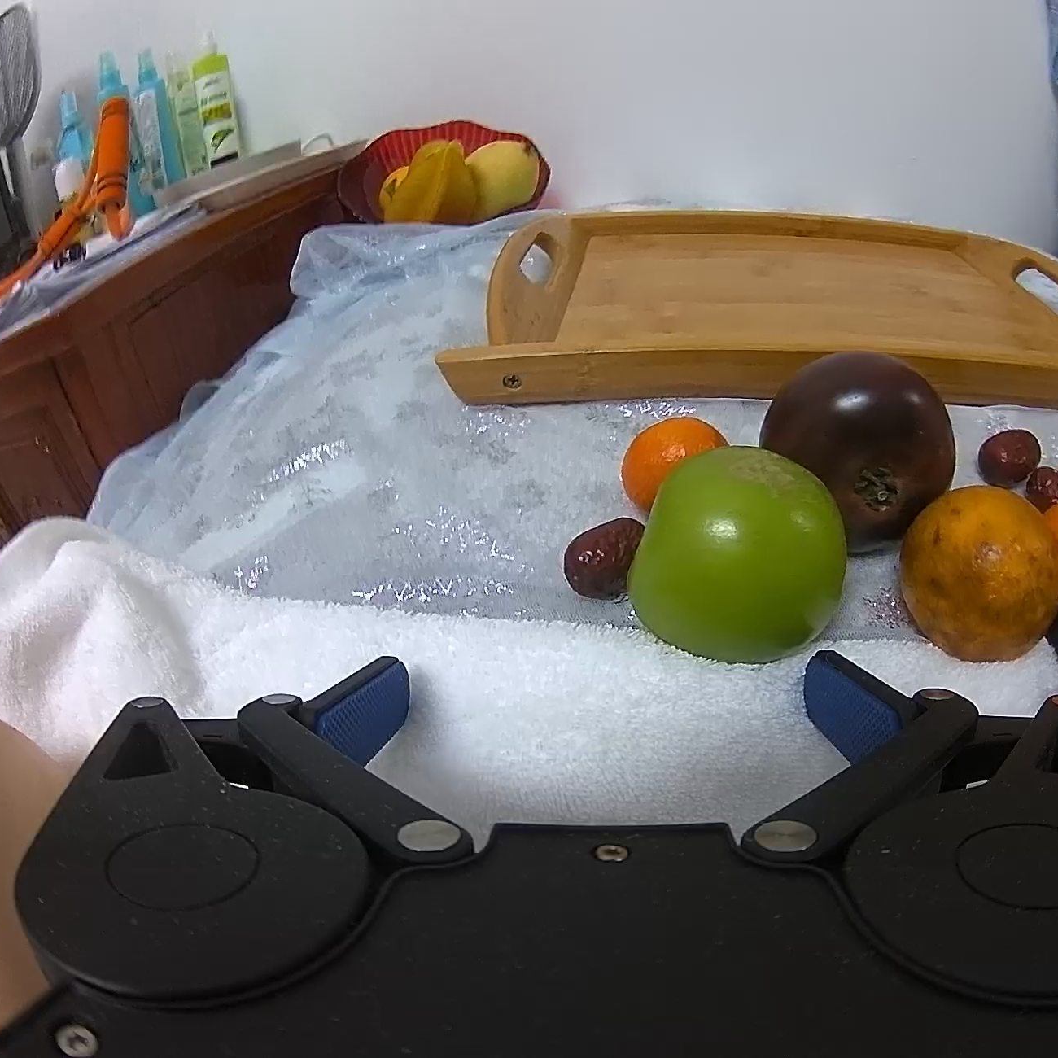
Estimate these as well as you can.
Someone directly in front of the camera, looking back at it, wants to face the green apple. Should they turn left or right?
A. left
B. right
A
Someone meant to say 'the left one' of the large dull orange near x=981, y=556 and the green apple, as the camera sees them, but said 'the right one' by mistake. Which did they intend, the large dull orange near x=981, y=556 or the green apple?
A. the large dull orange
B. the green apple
B
